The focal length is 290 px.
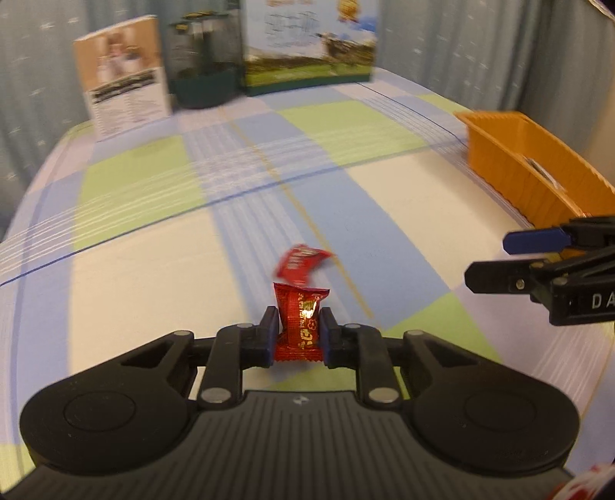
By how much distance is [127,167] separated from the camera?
315 mm

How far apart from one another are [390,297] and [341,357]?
4.54 inches

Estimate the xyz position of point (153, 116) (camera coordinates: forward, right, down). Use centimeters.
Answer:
(40.3, -24.4, -21.2)

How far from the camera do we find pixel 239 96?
0.461m

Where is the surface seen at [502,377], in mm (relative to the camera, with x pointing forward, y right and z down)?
(56, 55, 36)

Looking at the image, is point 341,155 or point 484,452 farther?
point 341,155

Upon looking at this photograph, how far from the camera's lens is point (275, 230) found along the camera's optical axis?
24.4 cm

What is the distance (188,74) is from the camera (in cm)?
38.6

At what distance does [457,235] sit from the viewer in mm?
243

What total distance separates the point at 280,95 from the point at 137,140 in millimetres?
256

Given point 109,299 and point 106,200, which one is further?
point 106,200

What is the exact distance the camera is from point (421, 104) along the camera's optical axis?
0.463 m

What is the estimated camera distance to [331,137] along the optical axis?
0.353m

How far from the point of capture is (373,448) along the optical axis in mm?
44

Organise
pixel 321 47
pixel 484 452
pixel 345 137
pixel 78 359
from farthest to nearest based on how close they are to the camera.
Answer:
pixel 321 47 > pixel 345 137 > pixel 78 359 > pixel 484 452

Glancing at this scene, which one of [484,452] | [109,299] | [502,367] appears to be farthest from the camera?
[109,299]

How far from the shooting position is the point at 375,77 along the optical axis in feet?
1.884

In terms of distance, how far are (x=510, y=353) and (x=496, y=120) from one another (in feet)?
1.057

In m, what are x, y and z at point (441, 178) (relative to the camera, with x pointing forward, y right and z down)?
(0.304, 0.168, -0.077)

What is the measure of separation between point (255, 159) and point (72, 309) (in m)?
0.248

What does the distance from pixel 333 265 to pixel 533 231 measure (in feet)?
0.520

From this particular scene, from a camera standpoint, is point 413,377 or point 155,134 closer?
point 413,377

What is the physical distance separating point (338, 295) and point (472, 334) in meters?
0.107
